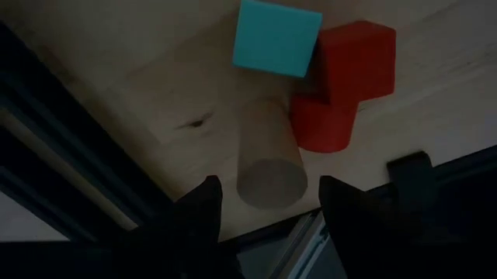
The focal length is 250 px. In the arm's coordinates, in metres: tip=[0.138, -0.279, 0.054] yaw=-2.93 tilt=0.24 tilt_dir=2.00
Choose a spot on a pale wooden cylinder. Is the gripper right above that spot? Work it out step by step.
Pale wooden cylinder: pixel (270, 167)
Spot straight below the gripper: (273, 186)
Gap right in the picture ≈ -0.002 m
Gap up in the picture ≈ 0.015 m
Picture right, in the arm's axes = (cos(yaw), sin(yaw)) = (cos(-2.93), sin(-2.93)) = (-0.978, -0.210)
Picture up, in the arm's axes = (-sin(yaw), cos(yaw)) = (0.210, -0.978)
Move = gap right × picture right + gap up × picture up = -0.002 × (-0.978, -0.210) + 0.015 × (0.210, -0.978) = (0.005, -0.014) m
New position = tip + move = (0.138, -0.279) + (0.005, -0.014) = (0.143, -0.293) m
Distance to move = √(0.005² + (-0.014)²) = 0.015 m
Lined up (within 0.02 m)? 0.015 < 0.02, so yes
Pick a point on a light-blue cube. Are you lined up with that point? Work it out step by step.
Light-blue cube: pixel (276, 38)
Spot straight below the gripper: (273, 186)
Gap right in the picture ≈ 0.004 m
Gap up in the picture ≈ 0.054 m
Picture right, in the arm's axes = (cos(yaw), sin(yaw)) = (cos(-2.93), sin(-2.93)) = (-0.978, -0.210)
Picture up, in the arm's axes = (-sin(yaw), cos(yaw)) = (0.210, -0.978)
Move = gap right × picture right + gap up × picture up = 0.004 × (-0.978, -0.210) + 0.054 × (0.210, -0.978) = (0.007, -0.054) m
New position = tip + move = (0.138, -0.279) + (0.007, -0.054) = (0.145, -0.333) m
Distance to move = √(0.007² + (-0.054)²) = 0.054 m
Lined up (within 0.02 m)? 0.054 ≥ 0.02, so no
